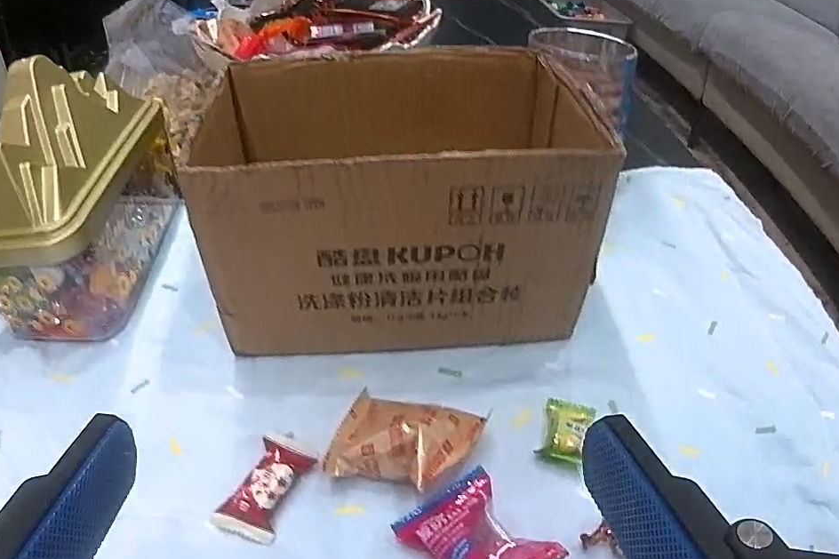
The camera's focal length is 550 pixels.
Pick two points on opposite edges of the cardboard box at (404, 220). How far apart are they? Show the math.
Real span: about 20.3 cm
Opposite edges: (395, 52), (411, 348)
Apparent span = sqrt((411 - 395)^2 + (348 - 52)^2) = 296 px
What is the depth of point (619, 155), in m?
0.252
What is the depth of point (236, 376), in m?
0.349
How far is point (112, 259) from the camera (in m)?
0.370
